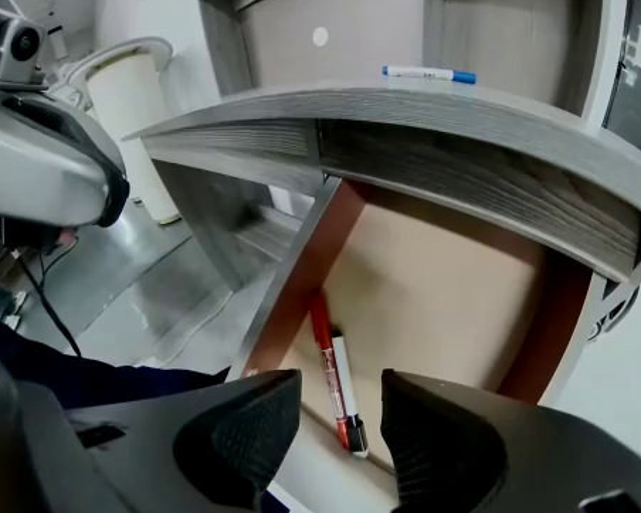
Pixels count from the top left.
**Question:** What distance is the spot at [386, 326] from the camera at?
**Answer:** 6.4 inches

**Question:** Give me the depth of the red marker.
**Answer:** 7.2 inches

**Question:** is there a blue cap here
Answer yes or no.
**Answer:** Yes

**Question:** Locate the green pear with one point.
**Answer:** Not visible

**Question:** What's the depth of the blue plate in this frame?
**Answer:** Not in this picture

